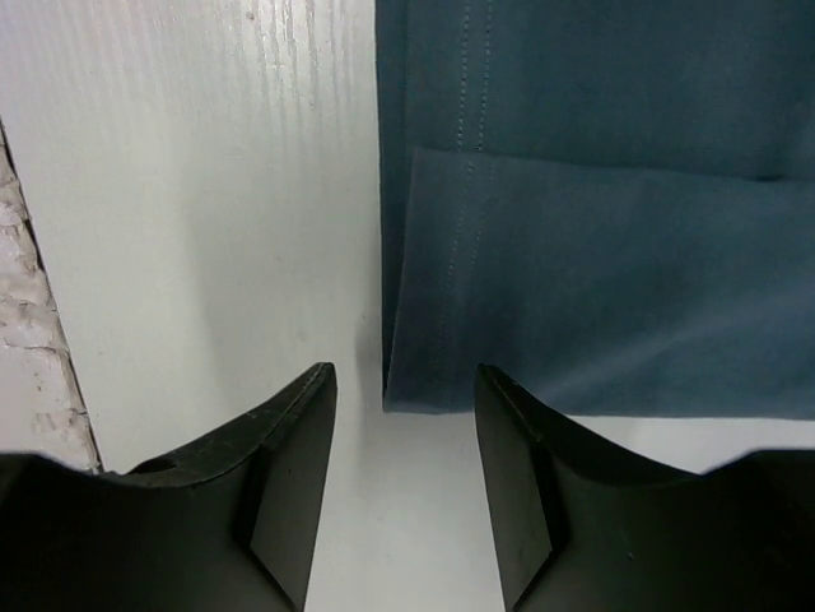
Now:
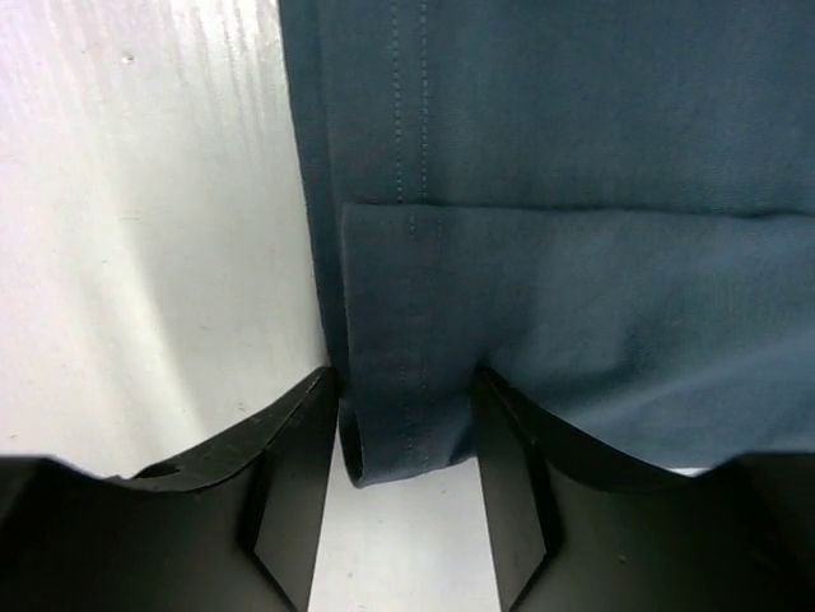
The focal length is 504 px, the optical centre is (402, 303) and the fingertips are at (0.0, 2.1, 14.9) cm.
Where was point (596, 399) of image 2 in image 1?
[621, 346]
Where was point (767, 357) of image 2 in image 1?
[769, 309]
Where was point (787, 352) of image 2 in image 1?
[788, 305]
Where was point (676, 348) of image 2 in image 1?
[693, 299]
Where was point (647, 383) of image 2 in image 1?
[667, 331]
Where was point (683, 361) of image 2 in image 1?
[698, 311]
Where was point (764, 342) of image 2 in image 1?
[772, 295]
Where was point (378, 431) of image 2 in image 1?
[408, 363]
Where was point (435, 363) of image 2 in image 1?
[474, 300]
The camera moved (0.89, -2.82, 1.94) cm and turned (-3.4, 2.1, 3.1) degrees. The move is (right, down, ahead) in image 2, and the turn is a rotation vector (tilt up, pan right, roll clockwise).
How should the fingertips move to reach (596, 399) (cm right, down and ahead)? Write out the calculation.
In image 1: (621, 346)
Lens distortion: small
With the camera's turn undone = (621, 346) rotated by (3.4, -2.1, -3.1) degrees = (600, 304)
Disparity in y = 304 - 399 = -95 px
Pixels from centre = 304 - 303 = 1 px
Depth = (focal length * move down - pixels from centre * move ahead) / disparity = (504 * (-2.82) - 1 * 1.94) / (-95) = (-1421.28 - 1.94) / (-95) = -1423.22 / (-95) = 15.0 cm
Right of the camera = (x - centre x) * depth / focal length = (596 - 402) * 15.0 / 504 = 5.8 cm
Down from the camera = (y - centre y) * depth / focal length = (399 - 303) * 15.0 / 504 = 2.9 cm
Offset = (right, down, depth) - fingertips = (5.8, 2.9, 15.0) - (0.0, 2.1, 14.9) = (5.8, 0.8, 0.1) cm
Between the fingers? no
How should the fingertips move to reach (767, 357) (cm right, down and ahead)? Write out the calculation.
In image 1: (769, 309)
Lens distortion: small
With the camera's turn undone = (769, 309) rotated by (3.4, -2.1, -3.1) degrees = (741, 260)
Disparity in y = 260 - 357 = -97 px
Pixels from centre = 260 - 303 = -43 px
Depth = (focal length * move down - pixels from centre * move ahead) / disparity = (504 * (-2.82) - (-43) * 1.94) / (-97) = (-1421.28 - (-83.42)) / (-97) = -1337.86 / (-97) = 13.8 cm
Right of the camera = (x - centre x) * depth / focal length = (767 - 402) * 13.8 / 504 = 10.0 cm
Down from the camera = (y - centre y) * depth / focal length = (357 - 303) * 13.8 / 504 = 1.5 cm
Offset = (right, down, depth) - fingertips = (10.0, 1.5, 13.8) - (0.0, 2.1, 14.9) = (10.0, -0.6, -1.1) cm
Between the fingers? no
